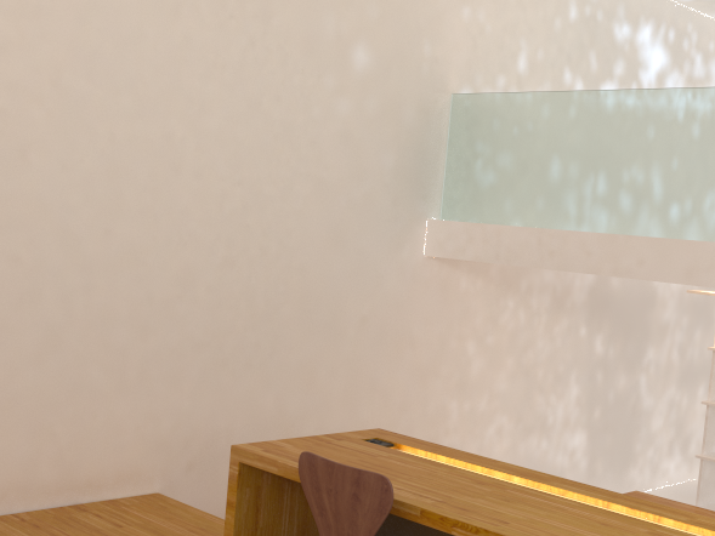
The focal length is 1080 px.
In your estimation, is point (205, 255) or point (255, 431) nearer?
point (205, 255)

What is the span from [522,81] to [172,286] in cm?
303

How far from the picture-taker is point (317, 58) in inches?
226

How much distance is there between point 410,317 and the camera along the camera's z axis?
6.50m

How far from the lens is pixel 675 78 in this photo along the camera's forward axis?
8.53 m

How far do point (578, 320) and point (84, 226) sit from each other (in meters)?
4.20

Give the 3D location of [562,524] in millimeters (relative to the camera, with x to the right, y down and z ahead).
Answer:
(581, 729, 3054)

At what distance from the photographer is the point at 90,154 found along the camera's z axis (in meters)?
4.79

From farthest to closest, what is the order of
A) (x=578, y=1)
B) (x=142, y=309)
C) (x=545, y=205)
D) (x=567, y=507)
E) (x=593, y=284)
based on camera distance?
(x=593, y=284)
(x=578, y=1)
(x=545, y=205)
(x=142, y=309)
(x=567, y=507)

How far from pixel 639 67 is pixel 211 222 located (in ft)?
13.7

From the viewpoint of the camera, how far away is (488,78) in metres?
6.82

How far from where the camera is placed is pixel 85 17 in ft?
15.5

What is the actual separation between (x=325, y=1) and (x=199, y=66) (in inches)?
36.5

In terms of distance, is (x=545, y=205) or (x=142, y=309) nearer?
(x=142, y=309)

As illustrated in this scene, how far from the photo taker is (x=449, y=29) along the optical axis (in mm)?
6507

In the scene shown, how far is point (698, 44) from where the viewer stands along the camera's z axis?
344 inches

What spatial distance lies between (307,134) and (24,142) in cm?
166

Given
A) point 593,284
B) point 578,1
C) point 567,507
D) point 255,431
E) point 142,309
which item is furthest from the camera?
point 593,284

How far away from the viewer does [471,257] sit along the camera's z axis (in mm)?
6285

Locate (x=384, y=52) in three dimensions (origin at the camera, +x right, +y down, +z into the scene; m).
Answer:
(0.15, -1.21, 6.11)

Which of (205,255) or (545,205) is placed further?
(545,205)

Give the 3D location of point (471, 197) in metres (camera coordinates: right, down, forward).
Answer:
(0.68, -0.42, 6.43)

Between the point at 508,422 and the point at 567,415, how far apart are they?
0.73 m
